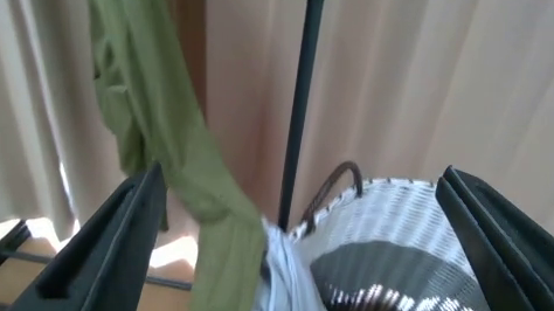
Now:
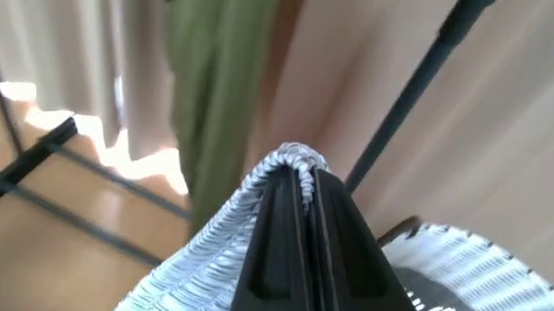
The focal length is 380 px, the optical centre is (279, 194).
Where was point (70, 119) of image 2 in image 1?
[21, 223]
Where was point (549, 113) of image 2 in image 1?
[435, 71]
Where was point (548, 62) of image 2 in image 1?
[413, 29]
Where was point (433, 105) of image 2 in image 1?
[342, 95]
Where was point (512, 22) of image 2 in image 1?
[372, 5]
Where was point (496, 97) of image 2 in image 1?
[388, 71]
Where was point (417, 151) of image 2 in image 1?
[347, 142]
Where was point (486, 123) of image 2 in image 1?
[391, 96]
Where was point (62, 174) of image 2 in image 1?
[19, 275]
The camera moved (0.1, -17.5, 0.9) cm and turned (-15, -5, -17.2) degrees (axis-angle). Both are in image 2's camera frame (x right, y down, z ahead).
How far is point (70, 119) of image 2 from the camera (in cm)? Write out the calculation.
Match in image 1: (21, 223)
Lens distortion: small
Corrected for the turn = (21, 223) rotated by (15, 5, 17.2) degrees = (75, 53)
Parallax in y = 53 − 119 = -66 px
Pixels from centre = 53 − 194 = -141 px
Depth = (focal length × move down − pixels from centre × move ahead) ÷ parallax = (380 × (-17.5) − (-141) × 0.9) ÷ (-66) = (-6650 − (-126.9)) ÷ (-66) = -6523.1 ÷ (-66) = 98.8 cm
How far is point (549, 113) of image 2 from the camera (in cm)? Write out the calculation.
Match in image 1: (435, 71)
Lens distortion: small
Corrected for the turn = (435, 71) rotated by (15, 5, 17.2) degrees = (547, 10)
Parallax in y = 10 − 113 = -103 px
Pixels from centre = 10 − 194 = -184 px
Depth = (focal length × move down − pixels from centre × move ahead) ÷ parallax = (380 × (-17.5) − (-184) × 0.9) ÷ (-103) = (-6650 − (-165.6)) ÷ (-103) = -6484.4 ÷ (-103) = 63.0 cm
